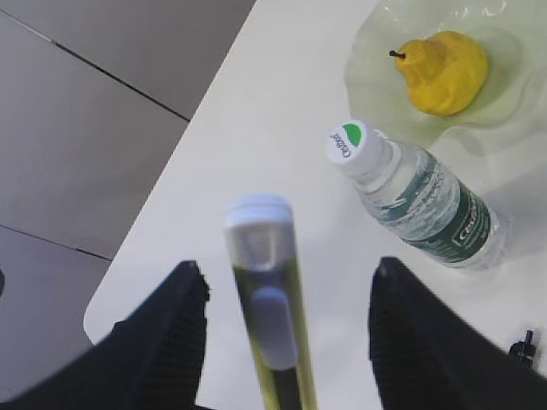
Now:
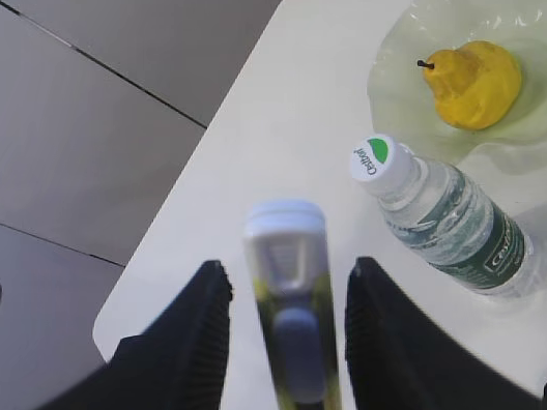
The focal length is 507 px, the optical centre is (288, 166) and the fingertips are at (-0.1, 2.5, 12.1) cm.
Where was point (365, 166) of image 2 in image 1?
[340, 149]
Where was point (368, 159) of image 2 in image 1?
[343, 143]
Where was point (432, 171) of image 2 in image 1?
[404, 154]
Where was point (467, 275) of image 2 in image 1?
[437, 249]
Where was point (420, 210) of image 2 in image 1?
[393, 191]
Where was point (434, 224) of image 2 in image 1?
[405, 201]
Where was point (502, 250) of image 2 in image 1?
[469, 225]
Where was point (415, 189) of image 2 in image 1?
[389, 171]
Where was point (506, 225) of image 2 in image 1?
[472, 202]
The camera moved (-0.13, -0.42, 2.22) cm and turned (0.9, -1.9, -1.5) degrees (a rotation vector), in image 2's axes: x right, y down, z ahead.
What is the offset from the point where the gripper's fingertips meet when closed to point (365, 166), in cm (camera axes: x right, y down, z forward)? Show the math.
Same point in image 1: (340, 149)
Lens distortion: small
With the camera's turn undone = (340, 149) rotated by (-0.9, 1.9, 1.5) degrees = (357, 159)
Disparity in x = 357 - 365 = -8 px, too small to triangulate
Depth by eye: about 28.3 cm
Right of the camera = (x - centre x) * depth / focal length = (365 - 288) * 28.3 / 507 = 4.3 cm
Down from the camera = (y - centre y) * depth / focal length = (166 - 166) * 28.3 / 507 = 0.0 cm
Offset = (right, down, depth) - fingertips = (4.3, 0.0, 28.3) - (-0.1, 2.5, 12.1) = (4.4, -2.5, 16.2) cm
Between the fingers? no
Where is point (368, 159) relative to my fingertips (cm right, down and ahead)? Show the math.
Same point in image 1: (343, 143)
Lens distortion: small
With the camera's turn undone = (343, 143) rotated by (-0.9, 1.9, 1.5) degrees = (361, 153)
Disparity in x = 361 - 368 = -7 px, too small to triangulate
Depth by eye: about 28.3 cm
Right of the camera = (x - centre x) * depth / focal length = (368 - 288) * 28.3 / 507 = 4.5 cm
Down from the camera = (y - centre y) * depth / focal length = (159 - 166) * 28.3 / 507 = -0.4 cm
Offset = (right, down, depth) - fingertips = (4.5, -0.4, 28.3) - (-0.1, 2.5, 12.1) = (4.6, -2.9, 16.2) cm
Between the fingers? no
